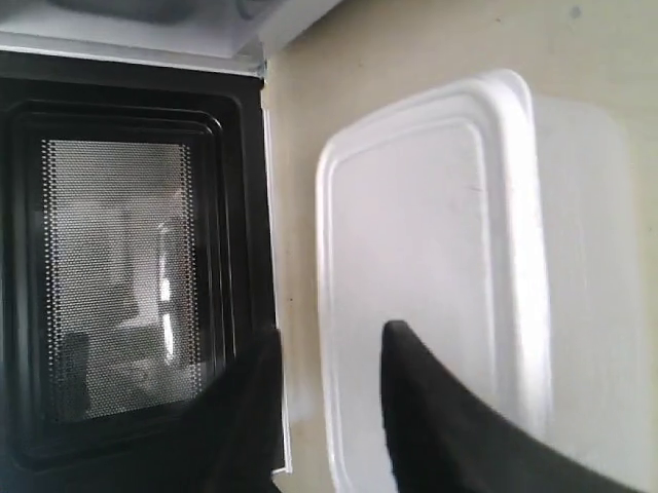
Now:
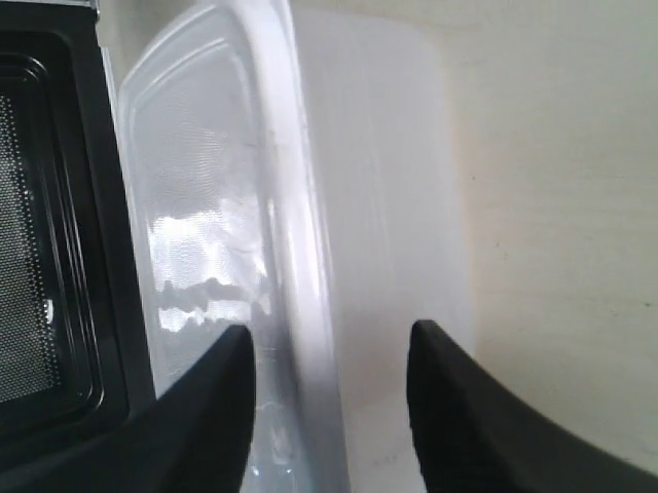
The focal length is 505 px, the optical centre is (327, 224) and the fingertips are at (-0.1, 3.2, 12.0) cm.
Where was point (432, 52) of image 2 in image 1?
[617, 130]
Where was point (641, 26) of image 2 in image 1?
out of view
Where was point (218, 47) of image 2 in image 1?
[451, 118]
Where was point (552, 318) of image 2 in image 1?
out of view
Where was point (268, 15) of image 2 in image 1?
[509, 97]
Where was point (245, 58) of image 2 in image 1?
[483, 127]
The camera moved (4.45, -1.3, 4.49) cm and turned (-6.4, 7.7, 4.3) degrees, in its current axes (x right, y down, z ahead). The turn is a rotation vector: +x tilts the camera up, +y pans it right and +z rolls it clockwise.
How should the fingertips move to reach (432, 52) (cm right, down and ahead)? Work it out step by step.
In image 1: (617, 130)
Lens distortion: small
Corrected for the turn = (617, 130) rotated by (6.4, -7.7, -4.3) degrees = (530, 60)
Parallax in x = 530 − 432 = 98 px
Pixels from centre = 530 − 327 = 203 px
Depth = (focal length × move right − pixels from centre × move ahead) / parallax = (505 × 4.45 − 203 × 4.49) / 98 = (2247.25 − 911.47) / 98 = 1335.78 / 98 = 13.6 cm
Right of the camera = (x − centre x) × depth / focal length = (432 − 327) × 13.6 / 505 = 2.8 cm
Down from the camera = (y − centre y) × depth / focal length = (52 − 224) × 13.6 / 505 = -4.6 cm
Offset = (right, down, depth) − fingertips = (2.8, -4.6, 13.6) − (-0.1, 3.2, 12.0) = (2.9, -7.8, 1.6) cm
Would closing now pinch that exact spot? no
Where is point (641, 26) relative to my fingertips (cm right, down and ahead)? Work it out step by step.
In image 1: out of view, so can't triangulate
Depth by eye ≈ 10.3 cm
Right of the camera = (x − centre x) × depth / focal length = (641 − 327) × 10.3 / 505 = 6.4 cm
Down from the camera = (y − centre y) × depth / focal length = (26 − 224) × 10.3 / 505 = -4.0 cm
Offset = (right, down, depth) − fingertips = (6.4, -4.0, 10.3) − (-0.1, 3.2, 12.0) = (6.5, -7.2, -1.7) cm
Would closing now pinch that exact spot? no
